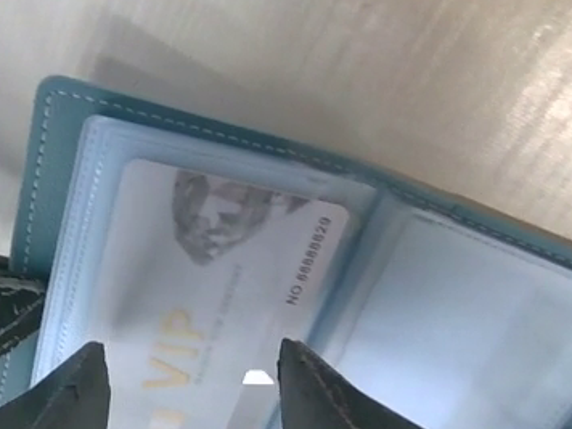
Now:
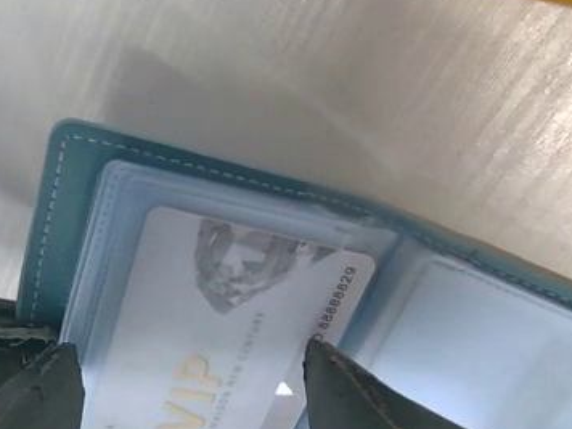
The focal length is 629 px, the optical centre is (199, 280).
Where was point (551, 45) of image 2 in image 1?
[516, 19]
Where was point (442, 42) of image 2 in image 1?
[412, 17]
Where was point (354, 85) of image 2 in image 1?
[329, 61]
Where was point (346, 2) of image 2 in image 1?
out of view
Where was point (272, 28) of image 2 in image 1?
[249, 6]
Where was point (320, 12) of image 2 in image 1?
out of view
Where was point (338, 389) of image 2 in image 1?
on the gripper
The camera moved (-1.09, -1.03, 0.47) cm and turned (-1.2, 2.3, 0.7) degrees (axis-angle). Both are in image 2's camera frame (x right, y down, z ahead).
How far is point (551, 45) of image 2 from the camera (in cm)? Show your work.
Match in image 1: (516, 19)
Lens distortion: small
With the camera's turn undone = (516, 19) rotated by (1.2, -2.3, -0.7) degrees = (484, 5)
Parallax in x = 484 − 551 = -67 px
Pixels from centre = 484 − 199 = 285 px
Depth = (focal length × move right − pixels from centre × move ahead) ÷ parallax = (629 × (-1.09) − 285 × 0.47) ÷ (-67) = (-685.61 − 133.95) ÷ (-67) = -819.56 ÷ (-67) = 12.2 cm
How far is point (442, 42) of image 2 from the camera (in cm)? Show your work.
Match in image 1: (412, 17)
Lens distortion: small
With the camera's turn undone = (412, 17) rotated by (1.2, -2.3, -0.7) degrees = (383, 2)
Parallax in x = 383 − 442 = -59 px
Pixels from centre = 383 − 199 = 184 px
Depth = (focal length × move right − pixels from centre × move ahead) ÷ parallax = (629 × (-1.09) − 184 × 0.47) ÷ (-59) = (-685.61 − 86.48) ÷ (-59) = -772.09 ÷ (-59) = 13.1 cm
